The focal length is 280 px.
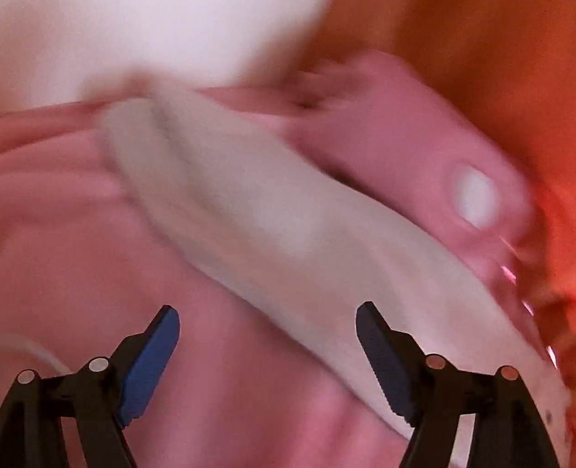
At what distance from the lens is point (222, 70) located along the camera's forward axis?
24.3 cm

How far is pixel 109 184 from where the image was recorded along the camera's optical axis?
0.13 meters

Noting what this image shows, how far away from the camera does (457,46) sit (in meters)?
0.20

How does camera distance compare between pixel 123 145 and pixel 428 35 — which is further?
pixel 428 35

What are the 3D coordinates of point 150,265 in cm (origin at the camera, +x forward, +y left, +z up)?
(12.1, 6.4, -1.5)

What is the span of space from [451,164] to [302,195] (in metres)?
0.13

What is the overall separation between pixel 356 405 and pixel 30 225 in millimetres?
192

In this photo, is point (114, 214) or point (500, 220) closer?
point (114, 214)

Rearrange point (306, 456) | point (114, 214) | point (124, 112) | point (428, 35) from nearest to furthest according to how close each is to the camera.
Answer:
point (306, 456) < point (114, 214) < point (124, 112) < point (428, 35)

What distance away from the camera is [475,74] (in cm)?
20.2

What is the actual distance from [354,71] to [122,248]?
0.748 ft

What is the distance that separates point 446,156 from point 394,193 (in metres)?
0.06

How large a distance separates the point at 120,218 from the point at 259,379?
0.344 ft

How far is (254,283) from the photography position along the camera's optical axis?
13.9cm

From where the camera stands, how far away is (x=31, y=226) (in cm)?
9.6

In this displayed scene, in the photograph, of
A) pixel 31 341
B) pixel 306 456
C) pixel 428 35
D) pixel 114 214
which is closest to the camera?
pixel 31 341

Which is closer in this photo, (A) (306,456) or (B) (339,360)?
(A) (306,456)

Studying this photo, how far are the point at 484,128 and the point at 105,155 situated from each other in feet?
1.08

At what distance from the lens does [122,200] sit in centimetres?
13.2

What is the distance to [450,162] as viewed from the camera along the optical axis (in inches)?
7.92

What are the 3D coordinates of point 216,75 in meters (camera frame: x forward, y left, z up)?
(0.244, 0.068, 0.159)

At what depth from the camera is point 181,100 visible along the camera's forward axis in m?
0.18

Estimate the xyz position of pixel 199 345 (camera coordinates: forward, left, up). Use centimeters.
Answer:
(11.2, 3.8, -4.9)
